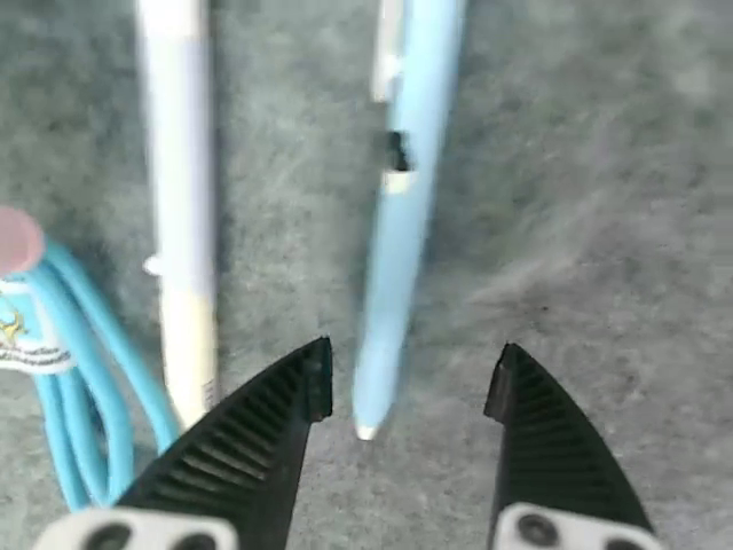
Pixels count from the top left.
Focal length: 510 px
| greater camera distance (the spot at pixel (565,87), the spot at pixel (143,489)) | spot at pixel (565,87) |
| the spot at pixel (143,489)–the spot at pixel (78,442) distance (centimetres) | 8.3 |
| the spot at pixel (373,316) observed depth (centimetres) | 13.2 |
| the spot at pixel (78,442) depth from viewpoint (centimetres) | 14.9 |
